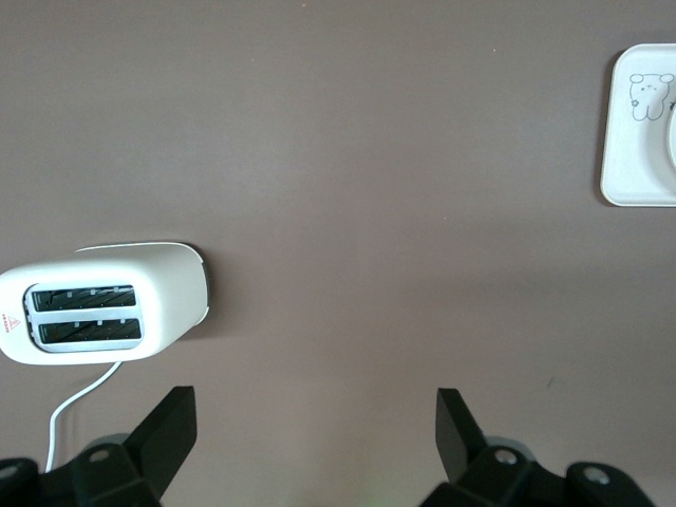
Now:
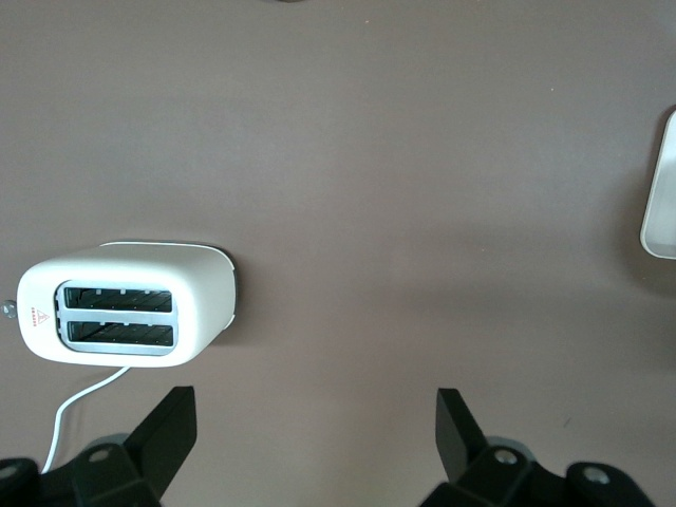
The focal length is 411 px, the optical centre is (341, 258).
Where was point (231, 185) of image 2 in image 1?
[192, 180]
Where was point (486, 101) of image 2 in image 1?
[430, 70]
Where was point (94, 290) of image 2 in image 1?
[65, 293]
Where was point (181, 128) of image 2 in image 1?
[137, 130]
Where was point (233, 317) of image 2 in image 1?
[208, 309]
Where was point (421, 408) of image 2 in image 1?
[403, 381]
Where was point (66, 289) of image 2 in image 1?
[34, 294]
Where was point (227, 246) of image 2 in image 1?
[195, 241]
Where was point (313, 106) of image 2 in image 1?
[261, 94]
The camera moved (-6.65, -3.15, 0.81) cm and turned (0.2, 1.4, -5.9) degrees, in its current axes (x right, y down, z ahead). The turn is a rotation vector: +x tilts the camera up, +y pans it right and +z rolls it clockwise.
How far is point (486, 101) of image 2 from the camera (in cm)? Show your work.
In image 1: (430, 70)
Lens distortion: small
Without the rotation = (430, 70) rotated by (-0.2, -1.4, 5.9) degrees = (438, 82)
Shift in x = 438 − 486 = -48 px
Pixels from centre = 438 − 341 = 97 px
Depth = (focal length × move right − pixels from centre × move ahead) / shift = (411 × (-6.65) − 97 × 0.81) / (-48) = (-2733.15 − 78.57) / (-48) = -2811.72 / (-48) = 58.6 cm
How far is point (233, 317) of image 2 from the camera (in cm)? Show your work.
In image 1: (208, 309)
Lens distortion: small
Without the rotation = (208, 309) rotated by (-0.2, -1.4, 5.9) degrees = (192, 296)
Shift in x = 192 − 233 = -41 px
Pixels from centre = 192 − 341 = -149 px
Depth = (focal length × move right − pixels from centre × move ahead) / shift = (411 × (-6.65) − (-149) × 0.81) / (-41) = (-2733.15 − (-120.69)) / (-41) = -2612.46 / (-41) = 63.7 cm
